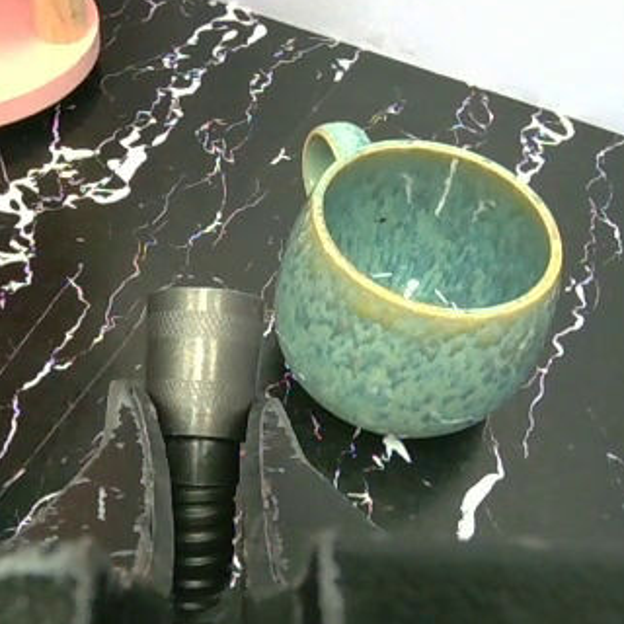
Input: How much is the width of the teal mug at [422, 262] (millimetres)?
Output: 97 mm.
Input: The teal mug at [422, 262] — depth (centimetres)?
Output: 35.2 cm.
